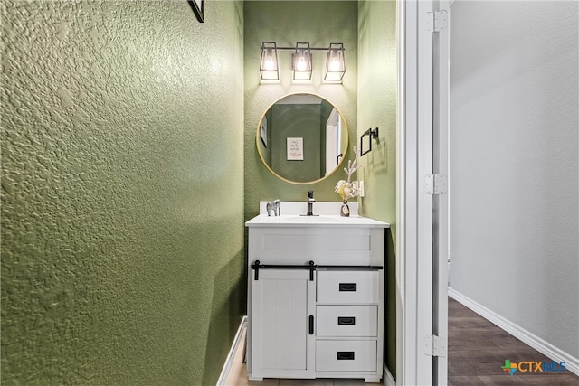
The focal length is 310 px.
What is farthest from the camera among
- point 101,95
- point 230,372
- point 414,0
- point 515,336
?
point 515,336

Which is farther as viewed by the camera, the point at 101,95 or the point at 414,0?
the point at 414,0

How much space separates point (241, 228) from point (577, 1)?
249 cm

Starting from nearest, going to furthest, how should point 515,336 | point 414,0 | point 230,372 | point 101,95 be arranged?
point 101,95, point 414,0, point 230,372, point 515,336

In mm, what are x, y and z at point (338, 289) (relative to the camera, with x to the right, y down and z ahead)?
(268, 527, 1661)

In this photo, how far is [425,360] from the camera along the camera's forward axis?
1.41 m

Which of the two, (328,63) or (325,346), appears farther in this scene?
(328,63)

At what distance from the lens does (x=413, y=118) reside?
4.69ft

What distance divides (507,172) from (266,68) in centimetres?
199

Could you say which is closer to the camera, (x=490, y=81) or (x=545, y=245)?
(x=545, y=245)

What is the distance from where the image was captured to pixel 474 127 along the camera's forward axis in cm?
268

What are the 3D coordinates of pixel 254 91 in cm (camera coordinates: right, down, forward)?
(-29, -83, 250)

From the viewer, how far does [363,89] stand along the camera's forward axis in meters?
2.31

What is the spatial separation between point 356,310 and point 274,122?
1.56 meters

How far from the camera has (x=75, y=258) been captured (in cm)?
48

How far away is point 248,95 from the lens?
2.49 meters

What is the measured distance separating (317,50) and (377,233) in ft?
5.21

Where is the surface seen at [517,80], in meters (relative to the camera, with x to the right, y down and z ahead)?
(1.63, -0.81, 2.18)

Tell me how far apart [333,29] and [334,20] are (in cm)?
7

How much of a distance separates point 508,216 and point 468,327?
2.96ft

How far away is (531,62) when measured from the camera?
2.06m

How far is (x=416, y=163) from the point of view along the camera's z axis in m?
1.43

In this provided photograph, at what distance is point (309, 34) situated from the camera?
2492 mm
